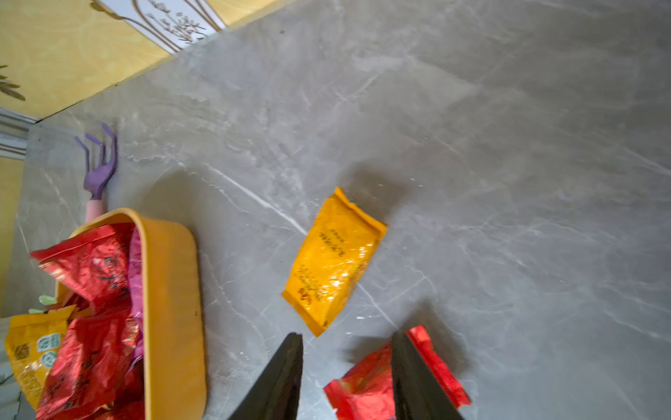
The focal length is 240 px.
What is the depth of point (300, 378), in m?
0.099
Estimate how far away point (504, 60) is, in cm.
20.3
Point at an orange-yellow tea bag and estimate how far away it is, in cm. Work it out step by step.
Pixel: (346, 233)
Edges: (301, 315), (360, 209)
Span in the image = sqrt((360 - 301)^2 + (315 - 209)^2) = 121 px
Physical span: about 10.4 cm
Depth = focal length * physical span / span in the image = 240 * 10.4 / 121 = 20.6 cm
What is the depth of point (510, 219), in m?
0.185
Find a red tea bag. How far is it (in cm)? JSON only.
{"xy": [87, 261], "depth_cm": 22.4}
